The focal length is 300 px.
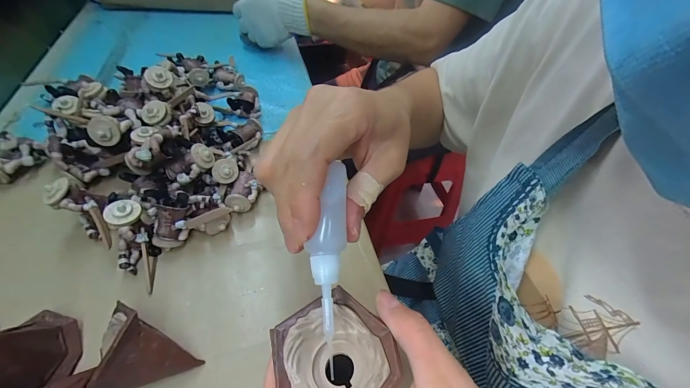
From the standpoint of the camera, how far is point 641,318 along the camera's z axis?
15.3cm

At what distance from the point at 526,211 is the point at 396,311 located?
125 millimetres

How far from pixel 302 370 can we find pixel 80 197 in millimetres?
275

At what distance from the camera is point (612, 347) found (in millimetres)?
160

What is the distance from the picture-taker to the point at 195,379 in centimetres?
23.3

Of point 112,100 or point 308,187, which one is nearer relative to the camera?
point 308,187

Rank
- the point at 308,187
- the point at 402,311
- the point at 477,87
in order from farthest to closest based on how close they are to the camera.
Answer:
the point at 477,87, the point at 402,311, the point at 308,187

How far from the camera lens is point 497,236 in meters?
0.238

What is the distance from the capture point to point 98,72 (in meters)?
0.520

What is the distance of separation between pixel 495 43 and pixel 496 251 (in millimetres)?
185

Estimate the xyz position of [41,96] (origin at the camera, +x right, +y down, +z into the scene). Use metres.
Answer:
(-0.421, -0.135, 0.413)

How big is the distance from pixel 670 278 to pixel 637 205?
0.120 feet

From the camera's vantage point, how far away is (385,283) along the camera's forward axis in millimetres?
403

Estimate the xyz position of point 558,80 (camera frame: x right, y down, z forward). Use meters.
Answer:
(0.151, -0.080, 0.210)

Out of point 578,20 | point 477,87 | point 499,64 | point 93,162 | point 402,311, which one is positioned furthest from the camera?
point 93,162

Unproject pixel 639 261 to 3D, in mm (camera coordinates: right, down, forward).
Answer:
(152, 35, 154)

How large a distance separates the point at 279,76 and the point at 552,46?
17.43 inches

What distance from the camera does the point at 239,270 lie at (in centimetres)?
29.6

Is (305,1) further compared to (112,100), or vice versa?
(305,1)

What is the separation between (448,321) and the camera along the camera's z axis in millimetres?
325

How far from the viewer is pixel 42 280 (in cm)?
27.8

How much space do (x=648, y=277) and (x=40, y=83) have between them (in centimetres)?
65.9
